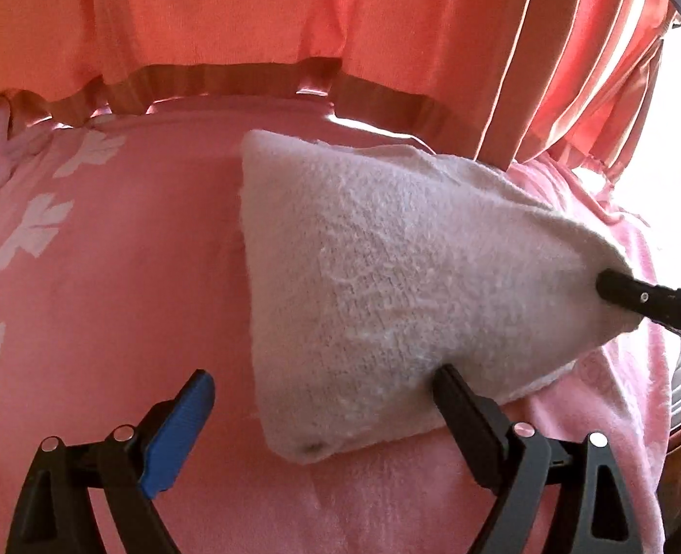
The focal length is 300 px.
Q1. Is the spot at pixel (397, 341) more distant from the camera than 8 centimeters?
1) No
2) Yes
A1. 2

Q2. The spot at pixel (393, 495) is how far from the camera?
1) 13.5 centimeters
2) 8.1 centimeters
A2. 1

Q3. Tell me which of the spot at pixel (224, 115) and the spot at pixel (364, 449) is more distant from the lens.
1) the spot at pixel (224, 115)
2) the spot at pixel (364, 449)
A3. 1

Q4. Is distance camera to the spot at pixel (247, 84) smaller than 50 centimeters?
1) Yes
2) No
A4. 1

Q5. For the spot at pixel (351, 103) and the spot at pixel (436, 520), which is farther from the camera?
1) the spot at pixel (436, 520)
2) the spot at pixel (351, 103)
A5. 2

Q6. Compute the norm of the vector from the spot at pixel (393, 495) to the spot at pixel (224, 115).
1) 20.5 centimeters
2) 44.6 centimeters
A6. 2

